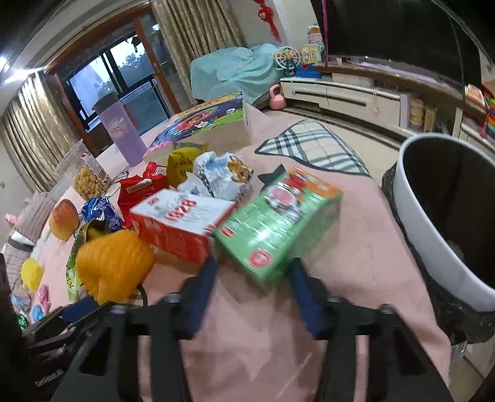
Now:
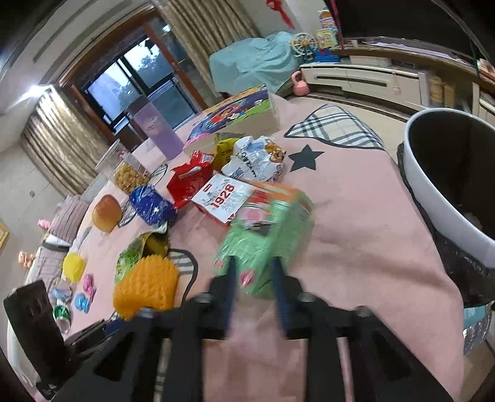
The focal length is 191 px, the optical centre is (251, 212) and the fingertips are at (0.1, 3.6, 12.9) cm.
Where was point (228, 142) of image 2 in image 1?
[182, 152]
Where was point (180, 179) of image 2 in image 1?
[128, 193]
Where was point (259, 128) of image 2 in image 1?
[227, 140]
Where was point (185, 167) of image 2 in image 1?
[135, 179]
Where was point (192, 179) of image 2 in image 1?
[144, 193]
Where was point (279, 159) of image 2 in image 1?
[243, 179]
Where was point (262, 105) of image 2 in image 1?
[234, 114]
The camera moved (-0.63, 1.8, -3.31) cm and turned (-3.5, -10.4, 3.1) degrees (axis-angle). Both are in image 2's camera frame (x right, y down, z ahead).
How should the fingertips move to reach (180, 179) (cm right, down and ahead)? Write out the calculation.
Match in image 1: (128, 193)
Lens distortion: too large to triangulate
Depth by eye ≈ 23.3 cm
Right of the camera ≈ -9.3 cm
Down from the camera ≈ -4.3 cm
From the fingertips = (right, down, depth) - fingertips = (-9.3, -4.3, 23.3) - (0.1, 3.6, 12.9) = (-9.4, -7.9, 10.4) cm
Would closing now pinch that exact spot? no
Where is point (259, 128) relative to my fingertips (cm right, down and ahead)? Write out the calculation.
Match in image 1: (227, 140)
Lens distortion: small
Corrected for the turn = (227, 140) rotated by (3.5, 10.4, -3.1) degrees = (257, 127)
Disparity in x = 257 - 259 = -2 px, too small to triangulate
Depth by eye ≈ 28.5 cm
Right of the camera ≈ 1.2 cm
Down from the camera ≈ -13.6 cm
From the fingertips = (right, down, depth) - fingertips = (1.2, -13.6, 28.5) - (0.1, 3.6, 12.9) = (1.1, -17.2, 15.6) cm
Would closing now pinch that exact spot? no
